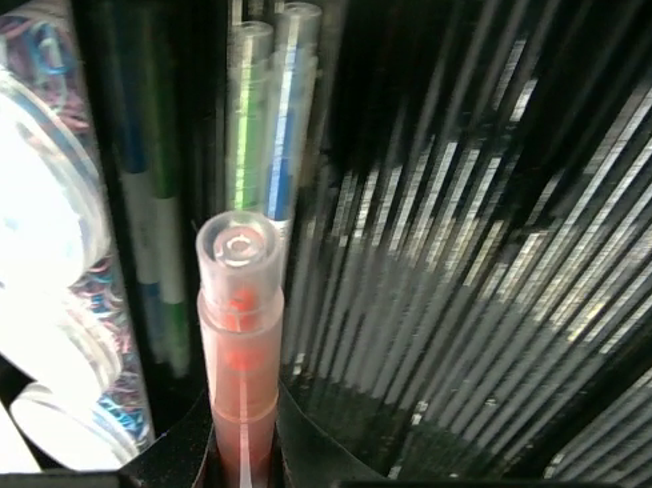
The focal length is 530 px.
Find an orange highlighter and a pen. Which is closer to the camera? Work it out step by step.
Orange highlighter: at (238, 247), depth: about 8.1 cm
Pen: at (158, 98), depth: about 13.6 cm
Depths: 8.1 < 13.6
Closer: orange highlighter
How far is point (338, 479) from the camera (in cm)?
7.9
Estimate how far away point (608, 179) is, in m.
0.11
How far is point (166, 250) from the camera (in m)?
0.18
